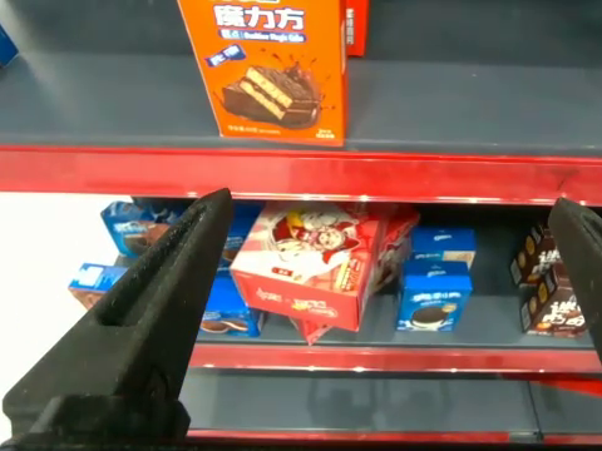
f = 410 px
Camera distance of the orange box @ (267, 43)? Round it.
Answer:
Looks like 11 inches.
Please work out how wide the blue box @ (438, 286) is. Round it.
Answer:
That'd be about 4 inches.
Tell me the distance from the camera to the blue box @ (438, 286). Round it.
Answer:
23 inches or so.
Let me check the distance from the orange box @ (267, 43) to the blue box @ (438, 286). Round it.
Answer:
Looks like 16 inches.
